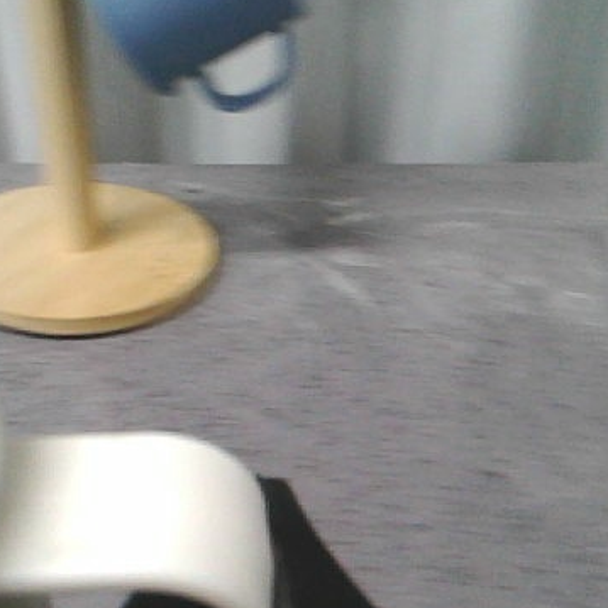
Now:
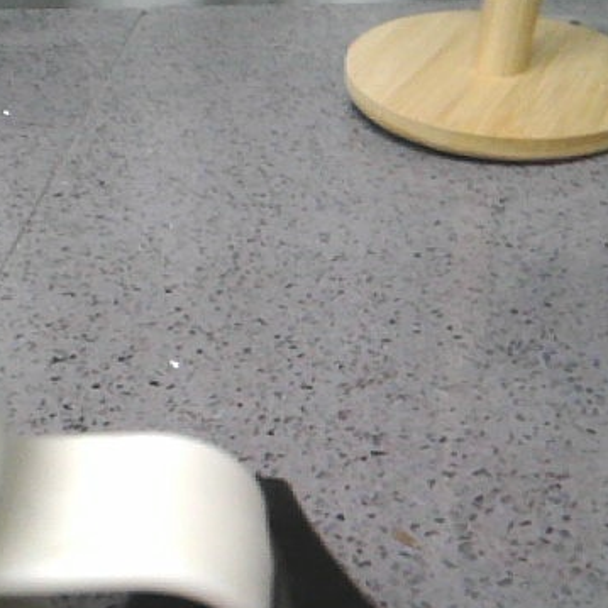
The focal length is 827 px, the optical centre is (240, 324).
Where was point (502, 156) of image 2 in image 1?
[29, 336]
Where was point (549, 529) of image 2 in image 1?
out of view
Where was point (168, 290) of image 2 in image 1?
out of view
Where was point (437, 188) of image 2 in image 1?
out of view
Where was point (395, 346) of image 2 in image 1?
out of view
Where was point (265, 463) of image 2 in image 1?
out of view
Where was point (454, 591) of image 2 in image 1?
out of view
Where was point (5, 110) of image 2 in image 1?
out of view
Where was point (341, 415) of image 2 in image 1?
out of view
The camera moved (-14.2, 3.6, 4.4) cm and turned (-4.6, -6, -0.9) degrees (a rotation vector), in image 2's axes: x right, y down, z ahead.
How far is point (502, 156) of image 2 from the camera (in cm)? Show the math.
Match in image 1: (29, 336)
Lens distortion: small
Without the rotation = (29, 336) rotated by (4.6, 6, 0.9) degrees = (119, 267)
Shift in x = 119 - 502 = -383 px
Pixels from centre = 119 - 240 = -121 px
Depth = (focal length * move right - pixels from centre * move ahead) / shift = (827 * (-14.2) - (-121) * 4.4) / (-383) = (-11743.4 - (-532.4)) / (-383) = -11211 / (-383) = 29.3 cm
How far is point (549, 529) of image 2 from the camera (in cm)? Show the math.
Match in image 1: out of view, so can't triangulate
Estimated depth ≈ 16.8 cm
